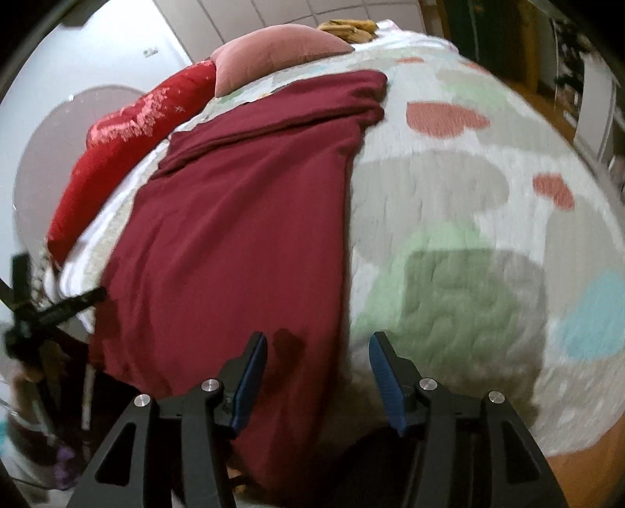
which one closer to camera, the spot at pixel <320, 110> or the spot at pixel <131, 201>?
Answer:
the spot at pixel <320, 110>
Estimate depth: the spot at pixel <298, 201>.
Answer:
6.8 in
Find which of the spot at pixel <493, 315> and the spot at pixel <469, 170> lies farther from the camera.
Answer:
the spot at pixel <469, 170>
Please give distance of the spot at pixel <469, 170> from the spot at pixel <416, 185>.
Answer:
2.0 in
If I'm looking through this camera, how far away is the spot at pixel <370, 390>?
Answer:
4.5 in
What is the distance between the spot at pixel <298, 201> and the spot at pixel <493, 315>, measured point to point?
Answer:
5.9 in
